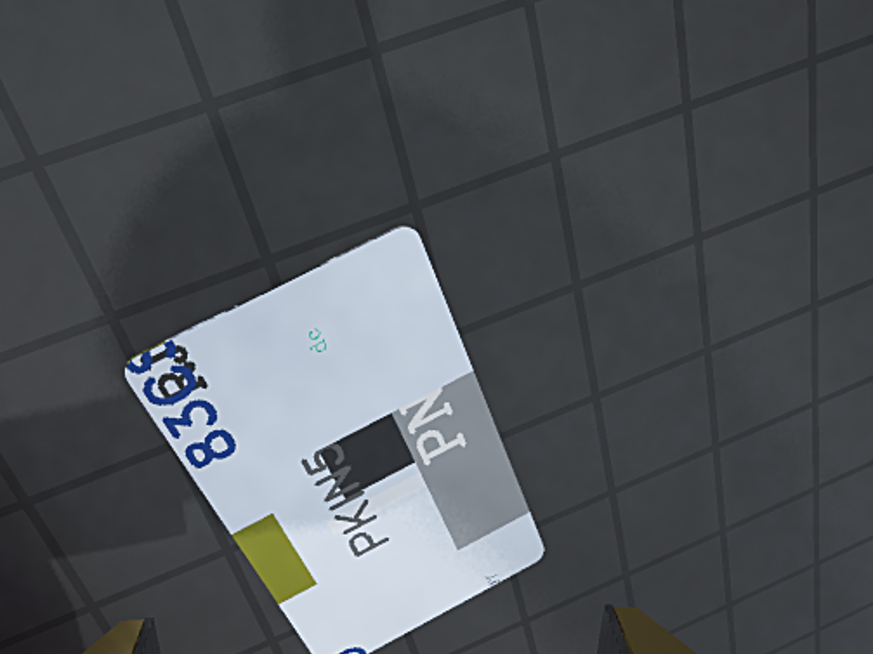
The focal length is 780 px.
**Question:** What planar move lines the claw up with the card, no forward motion? Use centimetres.
**Answer:** left by 0.6cm, then up by 1.1cm

**Question:** Hey, is pixel (833,592) within 30cm of your fingertips right now?
(a) No
(b) Yes
**Answer:** b

**Question:** if the hand moves 2cm straight ahead, does it still fall short of the card
(a) No
(b) Yes
**Answer:** b

